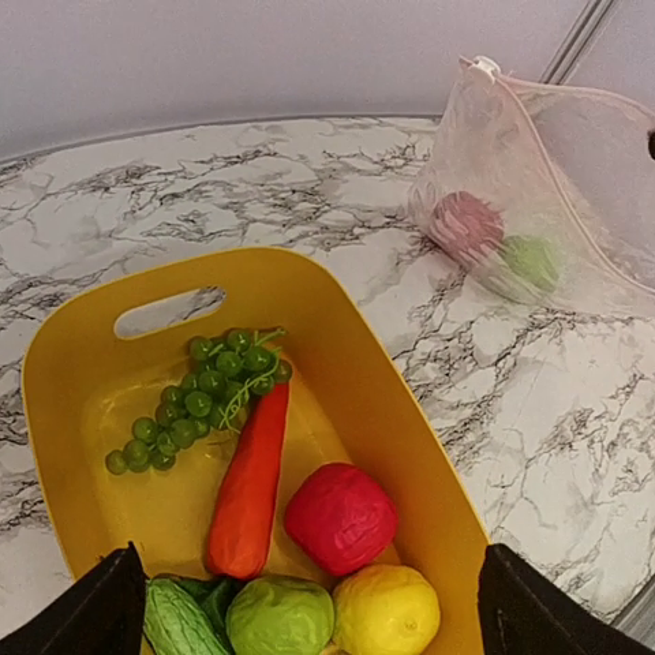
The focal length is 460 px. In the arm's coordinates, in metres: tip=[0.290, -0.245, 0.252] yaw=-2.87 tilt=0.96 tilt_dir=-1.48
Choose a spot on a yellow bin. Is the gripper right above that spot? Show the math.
Yellow bin: at (89, 381)
Going straight down, the gripper lands at: (234, 571)
Error right in the picture: about -0.112 m
Error up in the picture: about 0.125 m
Picture right, in the arm's axes = (cos(yaw), sin(yaw)) = (cos(-2.87), sin(-2.87)) = (-0.963, -0.268)
Picture up, in the arm's axes = (-sin(yaw), cos(yaw)) = (0.268, -0.963)
Move = error right * picture right + error up * picture up = -0.112 * (-0.963, -0.268) + 0.125 * (0.268, -0.963) = (0.141, -0.090) m
New position = tip + move = (0.290, -0.245) + (0.141, -0.090) = (0.431, -0.335) m
Length of the move = sqrt(0.141^2 + (-0.090)^2) = 0.167 m
Lined up (within 0.02 m)? 0.167 >= 0.02, so no
